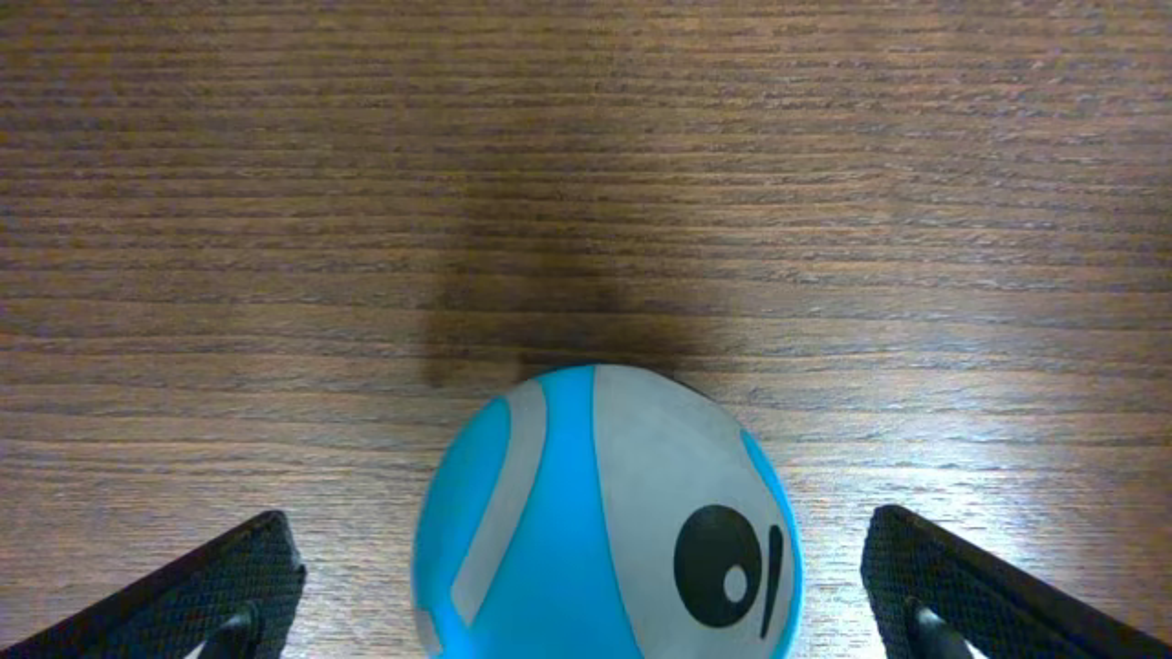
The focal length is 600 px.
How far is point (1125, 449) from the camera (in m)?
0.13
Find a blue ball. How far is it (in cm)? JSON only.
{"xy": [608, 529], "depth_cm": 7.4}
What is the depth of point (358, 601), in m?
0.14
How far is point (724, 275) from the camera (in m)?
0.12
